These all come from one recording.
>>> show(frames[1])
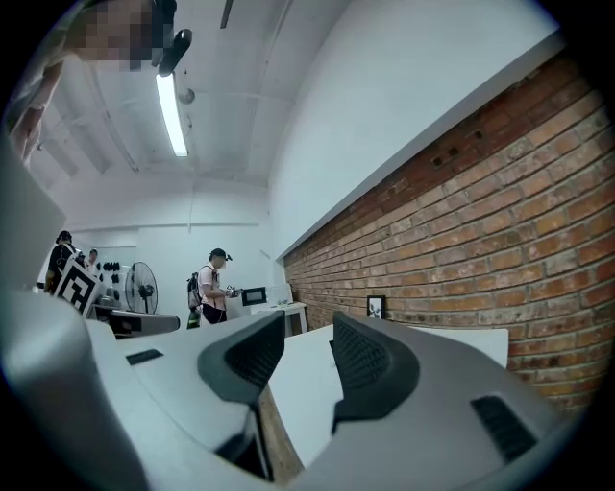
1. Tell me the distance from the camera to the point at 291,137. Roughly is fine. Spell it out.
One hundred forty-eight centimetres.
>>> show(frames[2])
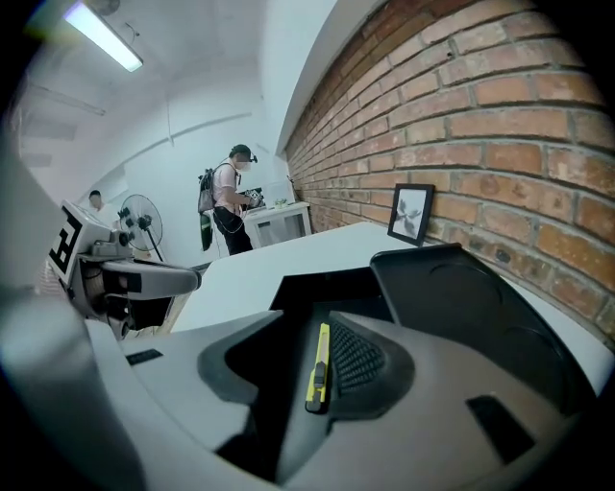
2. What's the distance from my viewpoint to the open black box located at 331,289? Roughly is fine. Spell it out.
Twenty centimetres.
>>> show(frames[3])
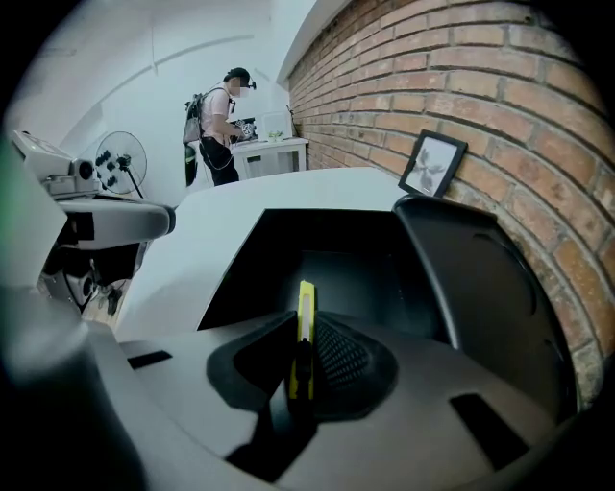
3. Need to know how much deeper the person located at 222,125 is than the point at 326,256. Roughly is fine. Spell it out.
Seventy-three centimetres.
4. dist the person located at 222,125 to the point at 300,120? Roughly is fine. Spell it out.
Sixty-eight centimetres.
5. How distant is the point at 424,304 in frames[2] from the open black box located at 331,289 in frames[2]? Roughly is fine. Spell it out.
Twelve centimetres.
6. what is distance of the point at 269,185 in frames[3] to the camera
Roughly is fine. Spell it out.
Thirty-three centimetres.
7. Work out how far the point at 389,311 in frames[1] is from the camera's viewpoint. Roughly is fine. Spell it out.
Sixty-two centimetres.
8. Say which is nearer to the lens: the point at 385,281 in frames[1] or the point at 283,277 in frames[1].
The point at 385,281 in frames[1].
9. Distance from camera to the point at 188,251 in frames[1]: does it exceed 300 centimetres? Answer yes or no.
No.
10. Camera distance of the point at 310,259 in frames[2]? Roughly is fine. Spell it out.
Thirty-six centimetres.
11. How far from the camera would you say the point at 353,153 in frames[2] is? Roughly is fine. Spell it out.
Fifty-two centimetres.
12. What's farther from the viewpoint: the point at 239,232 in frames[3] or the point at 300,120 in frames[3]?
The point at 300,120 in frames[3].
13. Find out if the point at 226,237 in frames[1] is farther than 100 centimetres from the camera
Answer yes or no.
Yes.
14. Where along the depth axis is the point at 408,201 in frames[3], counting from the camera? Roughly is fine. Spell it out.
Ten centimetres.
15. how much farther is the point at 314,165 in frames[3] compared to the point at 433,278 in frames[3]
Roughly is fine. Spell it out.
Ninety-five centimetres.
